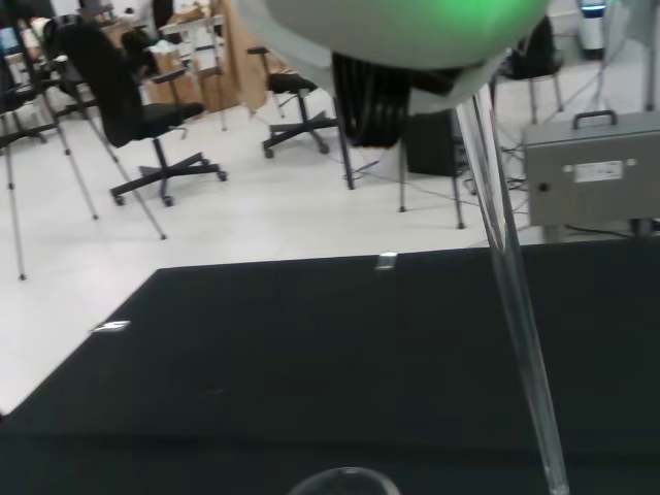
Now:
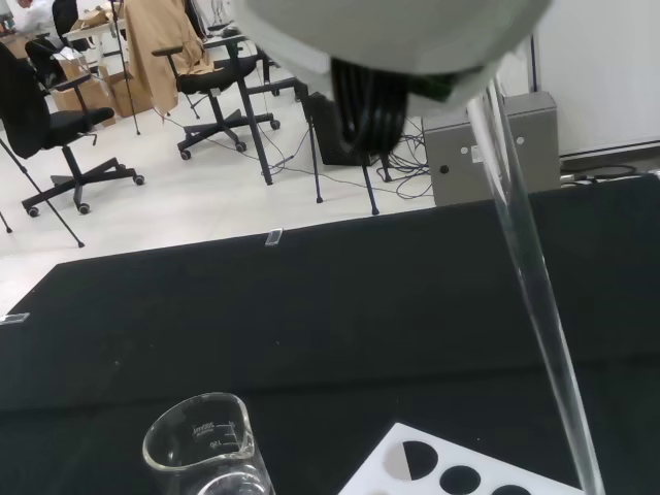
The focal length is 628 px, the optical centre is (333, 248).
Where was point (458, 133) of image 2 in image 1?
[561, 150]
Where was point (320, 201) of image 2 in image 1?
[402, 211]
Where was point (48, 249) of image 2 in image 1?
[132, 238]
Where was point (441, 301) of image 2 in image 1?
[594, 362]
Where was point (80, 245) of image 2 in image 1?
[163, 238]
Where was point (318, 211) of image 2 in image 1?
[399, 222]
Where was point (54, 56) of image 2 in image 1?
[149, 48]
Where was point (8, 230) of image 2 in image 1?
[95, 216]
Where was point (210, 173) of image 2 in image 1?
[293, 174]
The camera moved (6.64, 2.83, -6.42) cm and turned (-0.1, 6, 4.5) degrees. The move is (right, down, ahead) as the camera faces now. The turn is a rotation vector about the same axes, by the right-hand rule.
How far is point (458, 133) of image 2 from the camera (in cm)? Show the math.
In image 1: (561, 150)
Lens distortion: small
Corrected for the turn = (561, 150) rotated by (0.1, -6, -4.5) degrees = (481, 137)
Parallax in x = 481 − 458 = 23 px
Pixels from centre = 481 − 333 = 148 px
Depth = (focal length × move right − pixels from centre × move ahead) ÷ parallax = (628 × 6.64 − 148 × (-6.42)) ÷ 23 = (4169.92 − (-950.16)) ÷ 23 = 5120.08 ÷ 23 = 222.6 cm
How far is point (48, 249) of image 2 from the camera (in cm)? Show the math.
In image 1: (132, 238)
Lens distortion: small
Corrected for the turn = (132, 238) rotated by (0.1, -6, -4.5) degrees = (57, 256)
Parallax in x = 57 − 48 = 9 px, too small to triangulate
Estimated depth ≈ 315.0 cm
